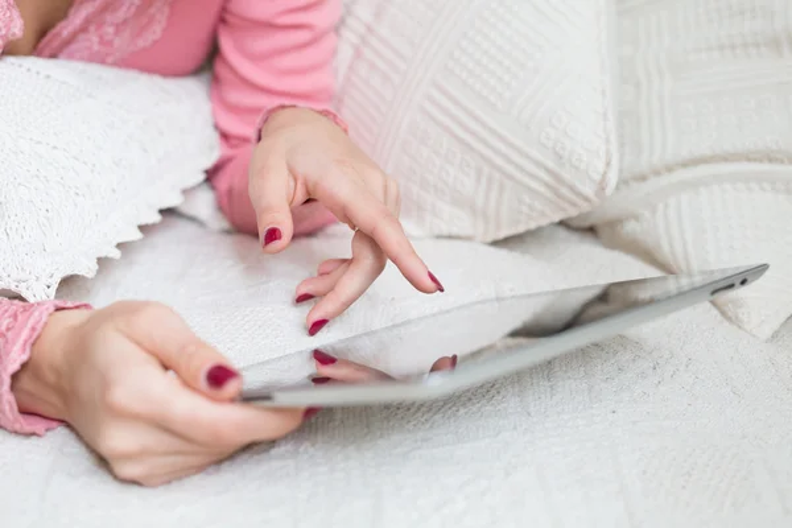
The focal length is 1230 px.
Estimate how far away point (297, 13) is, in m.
0.707
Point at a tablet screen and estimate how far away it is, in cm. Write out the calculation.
Pixel: (515, 320)
Opposite edges: (246, 391), (749, 268)
Size in the image = sqrt((749 - 246)^2 + (391 - 268)^2) = 518 px
Physical size ≈ 22.0 cm
Distance from the camera = focal length * physical size / size in the image = 1230 * 22.0 / 518 = 52.2 cm
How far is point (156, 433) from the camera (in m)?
0.486
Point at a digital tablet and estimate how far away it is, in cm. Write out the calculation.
Pixel: (511, 335)
Opposite edges: (242, 399), (764, 268)
Size in the image = sqrt((764 - 242)^2 + (399 - 268)^2) = 538 px
Physical size ≈ 22.5 cm
Distance from the camera = focal length * physical size / size in the image = 1230 * 22.5 / 538 = 51.4 cm
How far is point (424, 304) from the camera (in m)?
0.605
